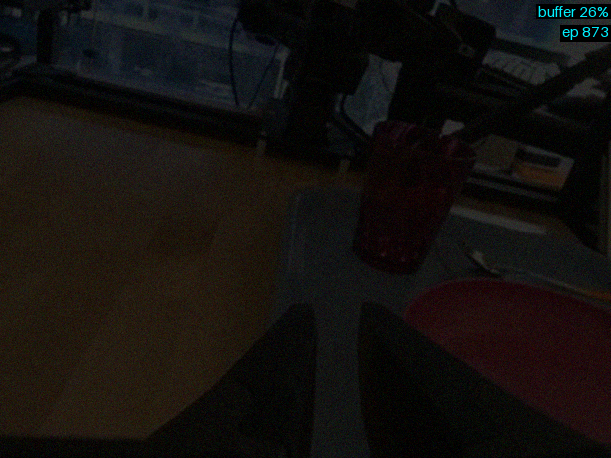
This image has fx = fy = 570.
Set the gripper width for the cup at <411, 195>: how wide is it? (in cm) 7 centimeters
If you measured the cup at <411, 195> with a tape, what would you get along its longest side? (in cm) 13 centimeters
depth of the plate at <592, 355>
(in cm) 43 centimeters
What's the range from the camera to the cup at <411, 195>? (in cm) 46 centimeters
